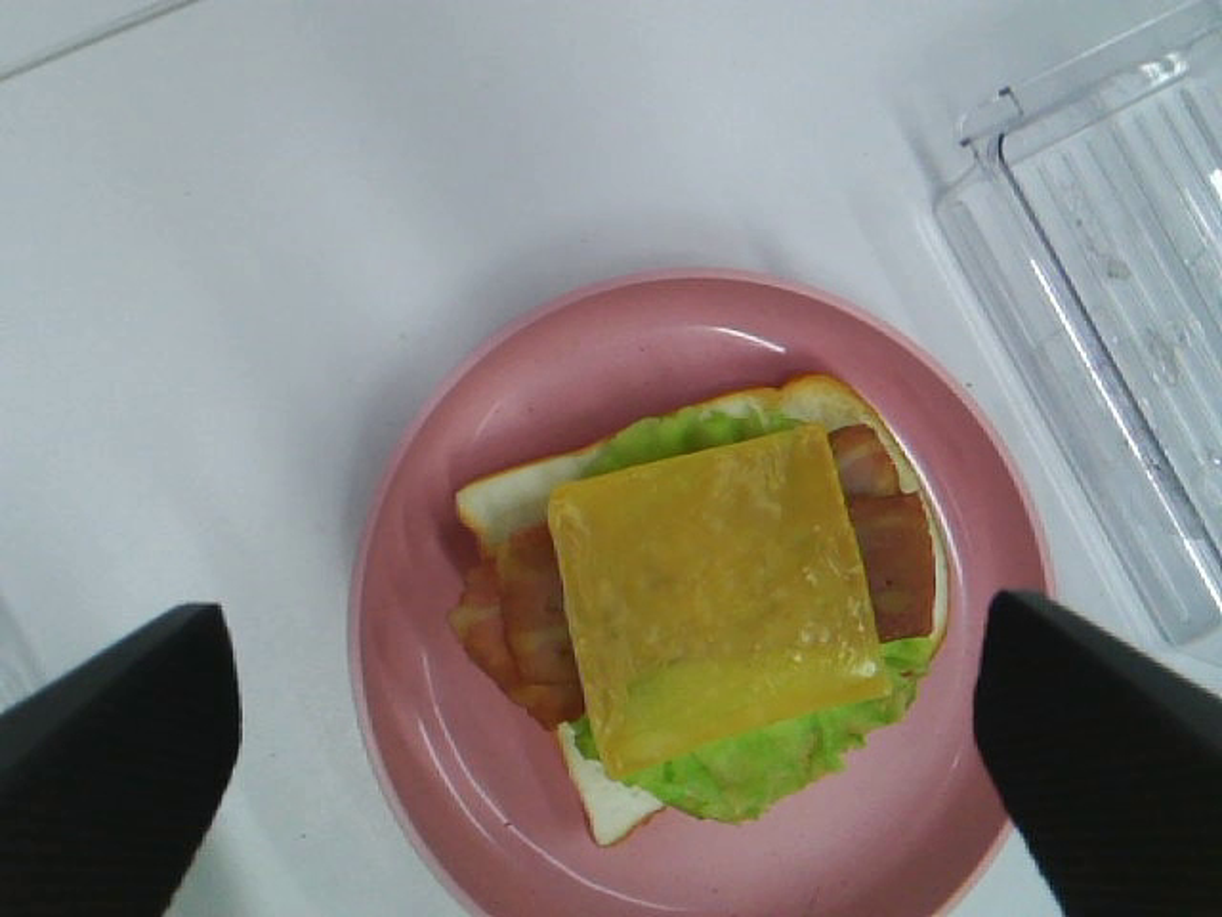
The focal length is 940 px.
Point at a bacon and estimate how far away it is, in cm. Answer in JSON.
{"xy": [888, 524], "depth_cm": 27.7}
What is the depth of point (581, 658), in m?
0.258
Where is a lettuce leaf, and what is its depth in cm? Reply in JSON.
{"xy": [728, 782], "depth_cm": 27.0}
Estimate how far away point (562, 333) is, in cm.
28.4
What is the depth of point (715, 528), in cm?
26.8
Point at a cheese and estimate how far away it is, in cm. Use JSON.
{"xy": [718, 612], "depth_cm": 26.7}
